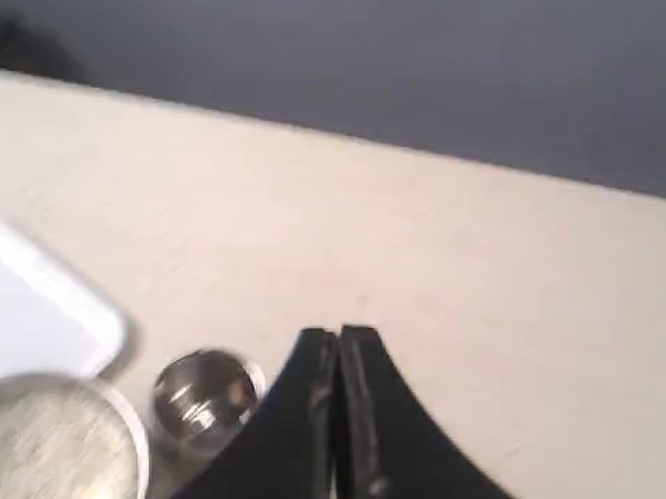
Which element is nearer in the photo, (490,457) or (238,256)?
(490,457)

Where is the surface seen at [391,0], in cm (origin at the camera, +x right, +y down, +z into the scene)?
(6.9, -29.4, 79.0)

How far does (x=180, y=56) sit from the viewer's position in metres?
0.931

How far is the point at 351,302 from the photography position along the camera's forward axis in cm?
54.7

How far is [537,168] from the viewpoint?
97.8 cm

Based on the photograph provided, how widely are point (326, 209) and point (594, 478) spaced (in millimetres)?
291

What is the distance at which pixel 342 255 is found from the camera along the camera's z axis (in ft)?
1.884

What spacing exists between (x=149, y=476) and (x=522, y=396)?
0.262m

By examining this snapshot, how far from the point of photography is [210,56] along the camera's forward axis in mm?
920

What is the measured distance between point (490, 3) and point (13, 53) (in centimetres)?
64.9

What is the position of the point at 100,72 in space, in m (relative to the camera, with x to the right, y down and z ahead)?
(-0.339, -0.258, 0.993)

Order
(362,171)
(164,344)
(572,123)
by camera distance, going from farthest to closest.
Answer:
(572,123) → (362,171) → (164,344)

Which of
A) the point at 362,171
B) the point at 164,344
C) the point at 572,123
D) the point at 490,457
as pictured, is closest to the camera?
the point at 490,457

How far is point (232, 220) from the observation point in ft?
1.941

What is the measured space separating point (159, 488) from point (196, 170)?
28.0cm

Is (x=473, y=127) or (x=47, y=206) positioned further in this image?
(x=473, y=127)

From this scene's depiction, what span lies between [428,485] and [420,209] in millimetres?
541

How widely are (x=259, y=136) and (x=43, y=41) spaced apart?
0.498 metres

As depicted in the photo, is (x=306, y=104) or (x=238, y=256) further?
(x=306, y=104)

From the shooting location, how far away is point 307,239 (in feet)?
1.912

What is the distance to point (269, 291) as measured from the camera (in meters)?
0.551

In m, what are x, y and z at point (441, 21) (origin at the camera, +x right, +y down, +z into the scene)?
(0.130, -0.273, 0.802)

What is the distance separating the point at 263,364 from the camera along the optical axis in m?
0.513
